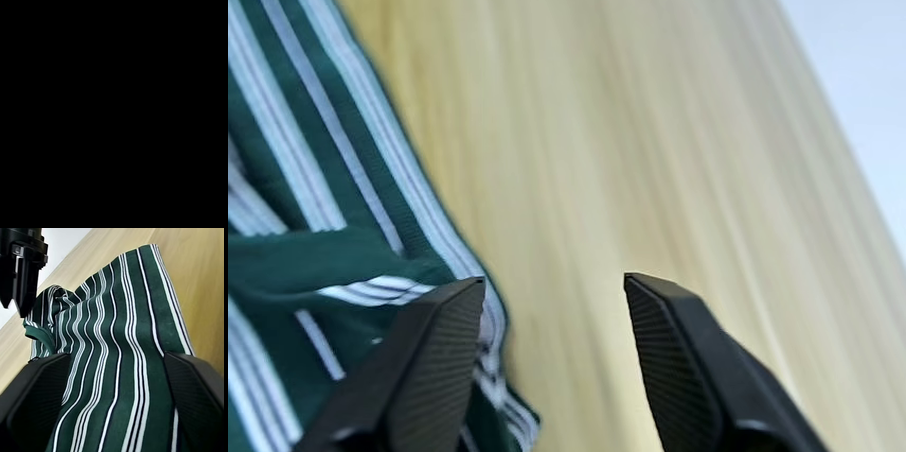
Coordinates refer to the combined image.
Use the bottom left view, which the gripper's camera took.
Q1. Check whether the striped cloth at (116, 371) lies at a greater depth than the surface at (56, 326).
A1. no

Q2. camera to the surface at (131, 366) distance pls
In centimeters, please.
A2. Roughly 12.8 centimeters.

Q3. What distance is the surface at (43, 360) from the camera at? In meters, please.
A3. That's 0.073 meters.

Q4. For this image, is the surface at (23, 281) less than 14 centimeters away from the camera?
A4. no

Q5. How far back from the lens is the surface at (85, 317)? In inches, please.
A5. The depth is 8.4 inches.

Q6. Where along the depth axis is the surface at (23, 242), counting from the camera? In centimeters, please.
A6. Maybe 19.8 centimeters.

